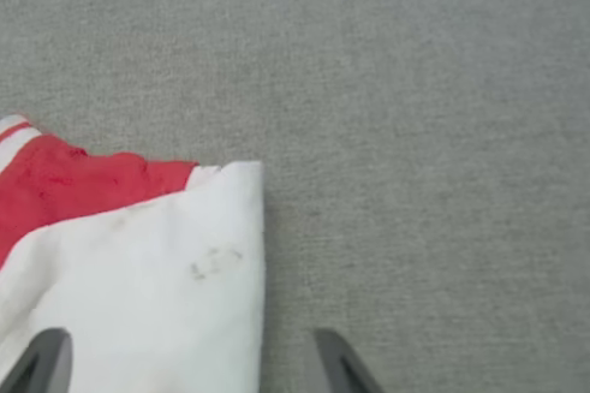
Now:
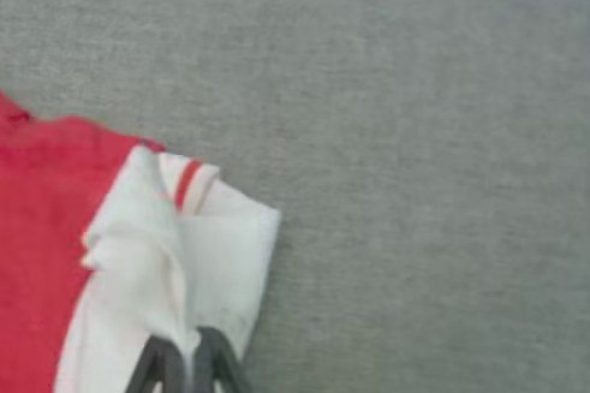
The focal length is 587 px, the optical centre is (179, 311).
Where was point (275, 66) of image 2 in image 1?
[279, 86]
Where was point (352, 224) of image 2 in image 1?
[367, 188]
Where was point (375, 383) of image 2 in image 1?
[413, 308]
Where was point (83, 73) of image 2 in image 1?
[123, 117]
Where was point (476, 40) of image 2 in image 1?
[442, 42]
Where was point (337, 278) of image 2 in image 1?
[362, 231]
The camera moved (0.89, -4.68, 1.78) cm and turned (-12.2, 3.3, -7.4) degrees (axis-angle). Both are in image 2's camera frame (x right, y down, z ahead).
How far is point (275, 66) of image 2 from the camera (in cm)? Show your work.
In image 1: (279, 86)
Lens distortion: small
Corrected for the turn = (279, 86) rotated by (12.2, -3.3, 7.4) degrees = (293, -54)
Parallax in y = -54 - 66 = -120 px
Pixels from centre = -54 - 311 = -365 px
Depth = (focal length · move down - pixels from centre · move ahead) / parallax = (587 · (-4.68) - (-365) · 1.78) / (-120) = (-2747.16 - (-649.7)) / (-120) = -2097.46 / (-120) = 17.5 cm
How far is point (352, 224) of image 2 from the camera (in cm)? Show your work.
In image 1: (367, 188)
Lens distortion: small
Corrected for the turn = (367, 188) rotated by (12.2, -3.3, 7.4) degrees = (365, 78)
Parallax in y = 78 - 224 = -146 px
Pixels from centre = 78 - 311 = -233 px
Depth = (focal length · move down - pixels from centre · move ahead) / parallax = (587 · (-4.68) - (-233) · 1.78) / (-146) = (-2747.16 - (-414.74)) / (-146) = -2332.42 / (-146) = 16.0 cm
